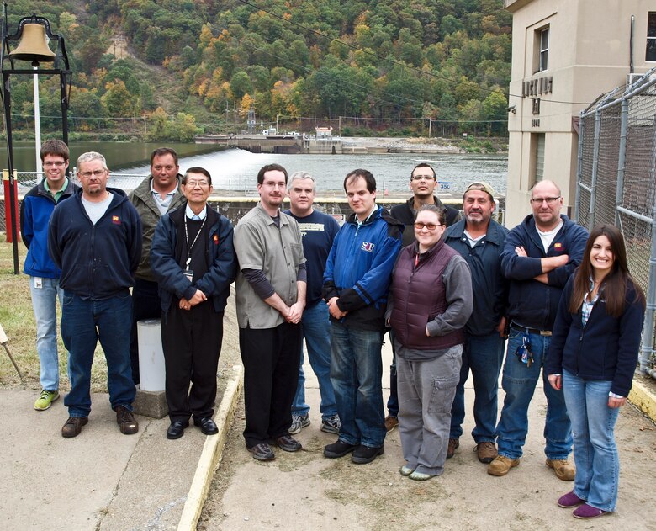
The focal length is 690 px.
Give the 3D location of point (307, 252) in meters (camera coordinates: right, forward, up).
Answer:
(-0.16, 5.23, 0.10)

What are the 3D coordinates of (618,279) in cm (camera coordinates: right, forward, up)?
(161, 385, -8)

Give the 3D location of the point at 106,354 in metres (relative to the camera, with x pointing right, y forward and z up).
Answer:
(-1.60, 5.00, -0.64)

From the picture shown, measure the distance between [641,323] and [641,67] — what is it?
17.4 metres

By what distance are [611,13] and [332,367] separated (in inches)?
688

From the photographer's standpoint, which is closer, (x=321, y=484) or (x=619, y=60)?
(x=321, y=484)

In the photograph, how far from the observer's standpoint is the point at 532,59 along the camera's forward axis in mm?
23000

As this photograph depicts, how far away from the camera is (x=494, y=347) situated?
4715mm

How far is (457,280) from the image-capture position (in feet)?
14.1

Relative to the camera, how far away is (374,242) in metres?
4.66

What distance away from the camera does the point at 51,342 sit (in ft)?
17.4

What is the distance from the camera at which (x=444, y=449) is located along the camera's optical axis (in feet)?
15.2

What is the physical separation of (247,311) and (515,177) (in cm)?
2158

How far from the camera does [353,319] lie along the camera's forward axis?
4.67m

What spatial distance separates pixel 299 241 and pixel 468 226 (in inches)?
47.1

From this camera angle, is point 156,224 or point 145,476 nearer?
point 145,476

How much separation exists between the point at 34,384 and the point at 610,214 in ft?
25.7

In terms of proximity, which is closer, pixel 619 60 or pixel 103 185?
pixel 103 185

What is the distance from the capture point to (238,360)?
24.8 ft

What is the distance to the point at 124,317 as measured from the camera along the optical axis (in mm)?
4973

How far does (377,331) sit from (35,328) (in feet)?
14.8

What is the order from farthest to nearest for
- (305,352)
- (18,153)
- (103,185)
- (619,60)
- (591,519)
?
(18,153)
(619,60)
(305,352)
(103,185)
(591,519)

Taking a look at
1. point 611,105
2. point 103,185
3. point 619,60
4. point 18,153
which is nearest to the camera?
point 103,185
